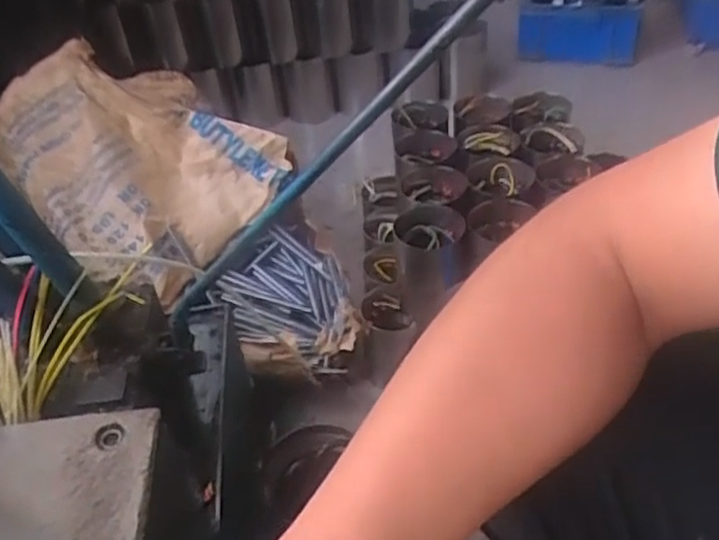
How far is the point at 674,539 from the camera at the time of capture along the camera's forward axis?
0.403 metres

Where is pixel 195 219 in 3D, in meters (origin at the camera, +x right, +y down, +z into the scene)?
(-0.242, -0.075, 1.030)

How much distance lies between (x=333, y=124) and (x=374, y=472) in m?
1.314

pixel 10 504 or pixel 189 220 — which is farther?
pixel 189 220

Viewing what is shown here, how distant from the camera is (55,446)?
45.7cm

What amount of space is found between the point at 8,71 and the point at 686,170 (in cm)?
129.1

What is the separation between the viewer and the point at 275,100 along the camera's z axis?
1.690 metres

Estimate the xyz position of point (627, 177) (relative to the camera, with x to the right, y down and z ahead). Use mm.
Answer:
(139, -48, 363)

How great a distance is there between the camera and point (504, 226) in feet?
3.020

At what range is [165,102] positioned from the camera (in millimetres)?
1125

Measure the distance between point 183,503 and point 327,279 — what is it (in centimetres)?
52.3

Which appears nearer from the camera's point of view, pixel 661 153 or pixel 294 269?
pixel 661 153

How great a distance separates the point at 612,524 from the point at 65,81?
977 millimetres

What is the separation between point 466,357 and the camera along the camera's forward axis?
34.2 centimetres

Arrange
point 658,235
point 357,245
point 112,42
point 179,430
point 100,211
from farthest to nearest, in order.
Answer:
point 112,42 → point 357,245 → point 100,211 → point 179,430 → point 658,235

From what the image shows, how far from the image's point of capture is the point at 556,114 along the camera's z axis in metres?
1.061

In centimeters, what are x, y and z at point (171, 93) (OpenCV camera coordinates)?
(-31.3, -29.4, 115.2)

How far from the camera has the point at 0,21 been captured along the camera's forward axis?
123.0cm

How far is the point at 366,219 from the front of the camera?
1146mm

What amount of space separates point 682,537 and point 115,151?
0.881 m

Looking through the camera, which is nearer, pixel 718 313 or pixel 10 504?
pixel 718 313

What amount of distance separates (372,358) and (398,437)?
0.665 metres

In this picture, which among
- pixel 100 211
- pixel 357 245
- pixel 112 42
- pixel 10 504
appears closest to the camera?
pixel 10 504
